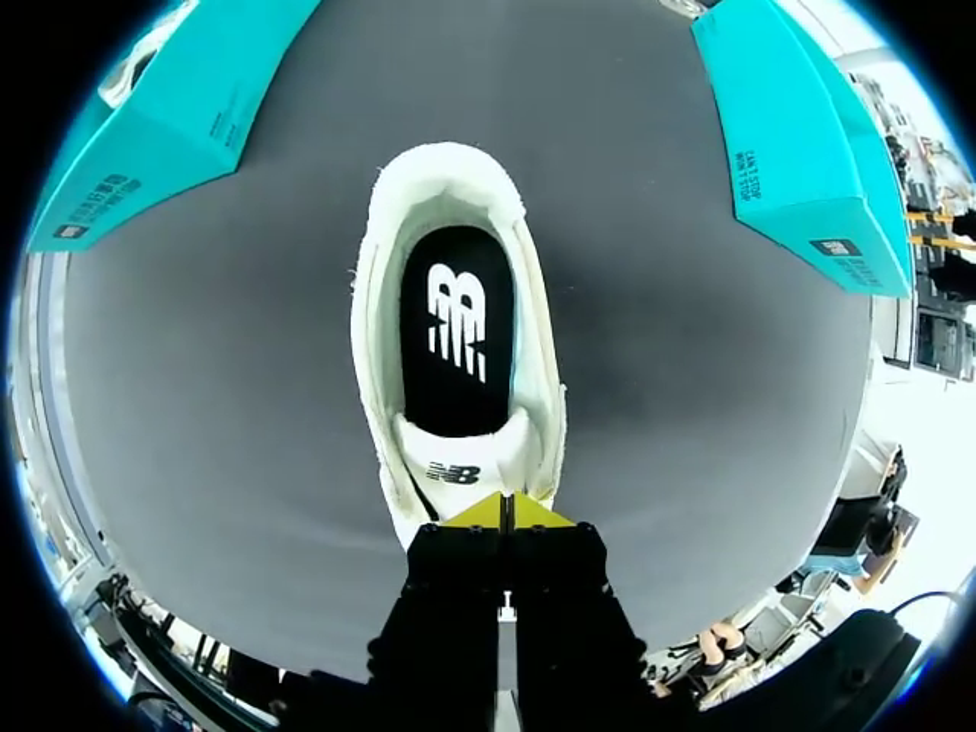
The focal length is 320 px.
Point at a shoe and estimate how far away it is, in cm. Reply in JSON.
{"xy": [462, 395], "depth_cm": 16.3}
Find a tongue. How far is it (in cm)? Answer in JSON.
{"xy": [459, 471], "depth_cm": 11.6}
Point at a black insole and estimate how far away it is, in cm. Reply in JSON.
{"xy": [455, 288], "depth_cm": 15.1}
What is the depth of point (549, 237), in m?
0.19
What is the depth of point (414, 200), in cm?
9.1
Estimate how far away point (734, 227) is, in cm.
21.7
